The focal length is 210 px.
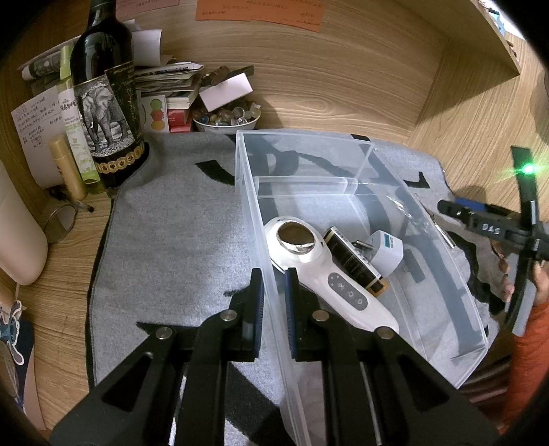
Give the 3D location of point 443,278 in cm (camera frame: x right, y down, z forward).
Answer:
(14.9, 5.0, 13.6)

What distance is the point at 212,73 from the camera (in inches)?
9.17

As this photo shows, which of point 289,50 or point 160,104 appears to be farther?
point 289,50

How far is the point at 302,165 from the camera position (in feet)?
0.755

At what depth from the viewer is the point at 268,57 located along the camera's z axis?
0.911 ft

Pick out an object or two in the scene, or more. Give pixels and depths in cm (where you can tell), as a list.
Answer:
- white plug adapter (386,251): 16.4 cm
- wine bottle (106,113)
- clear plastic bin (445,274)
- round mirror (60,223)
- grey mat (172,240): 18.5 cm

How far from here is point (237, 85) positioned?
252 mm

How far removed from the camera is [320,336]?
0.070 metres

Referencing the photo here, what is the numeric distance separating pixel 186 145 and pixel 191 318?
21.4cm

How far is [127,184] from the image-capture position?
7.47 inches

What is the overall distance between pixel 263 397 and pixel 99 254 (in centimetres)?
20.6

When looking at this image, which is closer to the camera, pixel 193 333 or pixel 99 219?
pixel 193 333

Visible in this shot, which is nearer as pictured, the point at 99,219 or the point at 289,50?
the point at 99,219

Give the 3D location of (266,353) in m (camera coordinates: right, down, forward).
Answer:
(-0.006, 0.099, 0.136)

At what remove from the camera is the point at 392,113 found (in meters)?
0.393

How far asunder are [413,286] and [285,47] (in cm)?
40.0

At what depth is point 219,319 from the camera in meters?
0.075

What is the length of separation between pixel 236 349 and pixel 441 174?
50.6 centimetres
